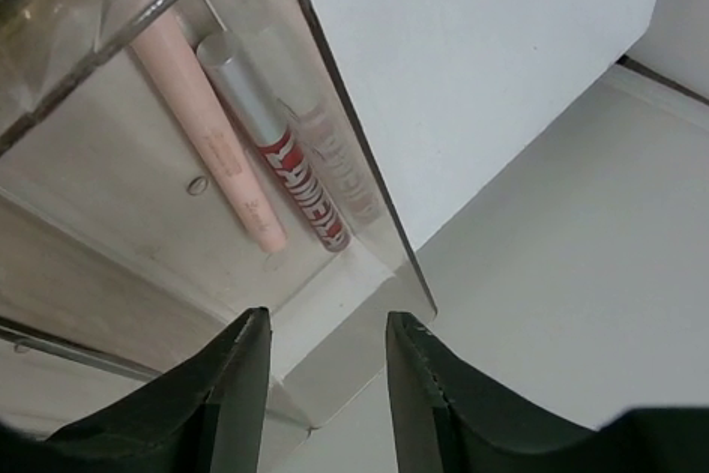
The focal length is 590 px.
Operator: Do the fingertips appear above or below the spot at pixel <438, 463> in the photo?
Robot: The fingertips appear above the spot at pixel <438, 463> in the photo.
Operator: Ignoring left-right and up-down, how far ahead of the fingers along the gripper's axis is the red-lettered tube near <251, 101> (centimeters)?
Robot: Still 6.1cm.
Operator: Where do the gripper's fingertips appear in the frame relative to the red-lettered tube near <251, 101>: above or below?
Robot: In the frame, the gripper's fingertips are below the red-lettered tube near <251, 101>.
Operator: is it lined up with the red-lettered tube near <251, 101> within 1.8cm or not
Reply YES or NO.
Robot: NO
